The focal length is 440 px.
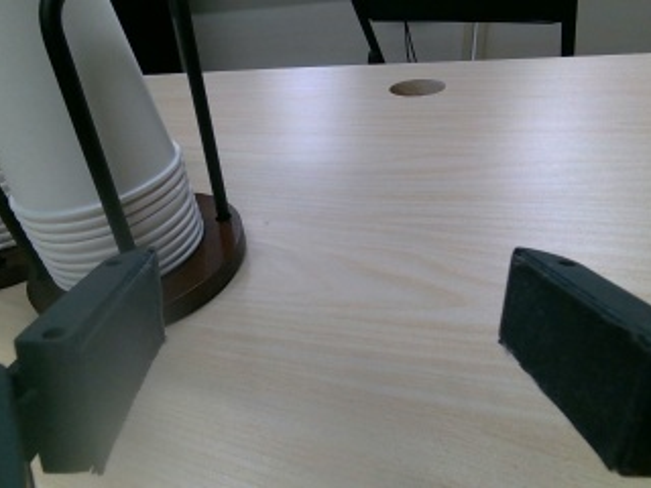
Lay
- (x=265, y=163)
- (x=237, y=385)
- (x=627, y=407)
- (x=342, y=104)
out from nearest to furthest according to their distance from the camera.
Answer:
(x=627, y=407) → (x=237, y=385) → (x=265, y=163) → (x=342, y=104)

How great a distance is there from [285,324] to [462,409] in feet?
0.239

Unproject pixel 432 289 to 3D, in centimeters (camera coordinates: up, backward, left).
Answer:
(-1.9, -19.0, -4.5)

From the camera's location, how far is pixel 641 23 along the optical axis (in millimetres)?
1244

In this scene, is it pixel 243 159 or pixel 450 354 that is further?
pixel 243 159

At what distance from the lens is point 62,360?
0.200 ft

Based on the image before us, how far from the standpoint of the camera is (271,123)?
0.372m

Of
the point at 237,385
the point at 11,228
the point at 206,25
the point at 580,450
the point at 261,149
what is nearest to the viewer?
the point at 580,450

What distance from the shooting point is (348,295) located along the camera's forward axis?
0.627 feet

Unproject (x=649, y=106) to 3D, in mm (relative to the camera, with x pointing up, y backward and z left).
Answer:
(94, -318, -221)

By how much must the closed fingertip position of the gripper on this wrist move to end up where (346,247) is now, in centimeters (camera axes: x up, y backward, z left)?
(0.7, -10.7, -1.0)

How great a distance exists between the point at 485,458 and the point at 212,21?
175.6 cm

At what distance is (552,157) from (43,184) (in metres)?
0.268

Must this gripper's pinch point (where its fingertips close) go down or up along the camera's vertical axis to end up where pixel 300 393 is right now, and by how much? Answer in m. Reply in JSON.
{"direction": "down", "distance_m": 0.044}

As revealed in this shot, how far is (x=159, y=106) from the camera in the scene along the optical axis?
0.450m

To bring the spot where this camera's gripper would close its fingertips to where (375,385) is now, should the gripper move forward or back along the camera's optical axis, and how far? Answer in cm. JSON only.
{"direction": "forward", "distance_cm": 4.1}

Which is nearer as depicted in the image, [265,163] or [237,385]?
[237,385]

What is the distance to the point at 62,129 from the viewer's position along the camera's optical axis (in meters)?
0.148

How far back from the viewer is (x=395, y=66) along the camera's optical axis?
0.472m

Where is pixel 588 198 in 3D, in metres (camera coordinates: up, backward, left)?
(0.023, -0.235, -0.134)

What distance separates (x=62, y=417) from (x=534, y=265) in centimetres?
8.9

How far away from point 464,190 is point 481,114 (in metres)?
0.116

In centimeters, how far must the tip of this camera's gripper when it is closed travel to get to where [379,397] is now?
5.9

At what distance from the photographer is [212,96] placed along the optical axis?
45.5 centimetres

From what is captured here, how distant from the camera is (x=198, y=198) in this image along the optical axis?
0.820 feet

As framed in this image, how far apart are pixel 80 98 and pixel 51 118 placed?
1.9 cm

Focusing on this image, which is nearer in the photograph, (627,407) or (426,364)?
(627,407)
